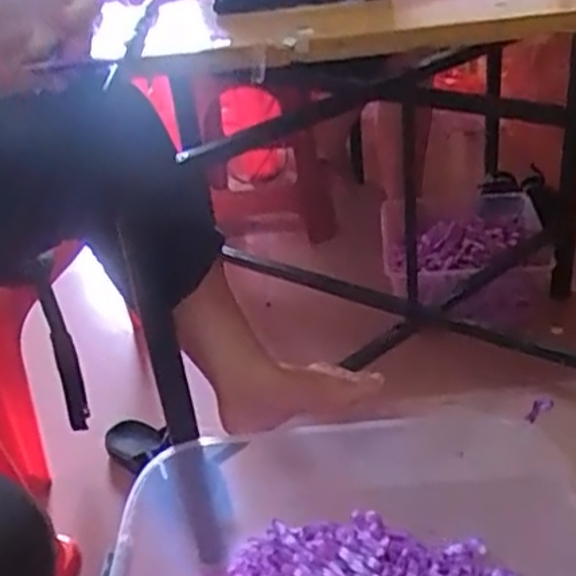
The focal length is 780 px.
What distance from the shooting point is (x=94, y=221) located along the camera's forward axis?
31.85 inches

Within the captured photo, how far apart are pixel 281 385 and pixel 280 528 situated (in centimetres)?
16.8

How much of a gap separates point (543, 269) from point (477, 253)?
0.376ft

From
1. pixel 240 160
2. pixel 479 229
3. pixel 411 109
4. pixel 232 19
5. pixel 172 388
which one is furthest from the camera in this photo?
pixel 240 160

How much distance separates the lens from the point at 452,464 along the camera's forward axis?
1110 millimetres

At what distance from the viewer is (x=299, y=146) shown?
178.8 centimetres

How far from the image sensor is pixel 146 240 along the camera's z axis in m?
0.831

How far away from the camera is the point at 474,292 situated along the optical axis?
1343 millimetres

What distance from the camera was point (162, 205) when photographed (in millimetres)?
843

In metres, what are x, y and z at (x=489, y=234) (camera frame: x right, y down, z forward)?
(0.352, -0.093, 1.348)

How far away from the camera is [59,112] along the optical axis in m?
0.739

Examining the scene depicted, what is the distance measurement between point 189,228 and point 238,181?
1.156m

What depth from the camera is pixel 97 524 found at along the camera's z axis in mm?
1134

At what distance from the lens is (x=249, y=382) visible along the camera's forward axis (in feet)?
3.161

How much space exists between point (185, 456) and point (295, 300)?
1.727 feet

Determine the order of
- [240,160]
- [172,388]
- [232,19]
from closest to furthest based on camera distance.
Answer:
[232,19] → [172,388] → [240,160]

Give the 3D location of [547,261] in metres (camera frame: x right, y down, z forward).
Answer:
(0.440, -0.045, 1.307)

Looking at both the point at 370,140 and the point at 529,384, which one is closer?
the point at 529,384

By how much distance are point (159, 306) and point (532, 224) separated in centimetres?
84.7

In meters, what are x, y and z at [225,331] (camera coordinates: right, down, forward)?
(-0.076, 0.053, 0.956)

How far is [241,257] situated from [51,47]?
0.826m

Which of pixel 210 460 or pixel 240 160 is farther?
pixel 240 160
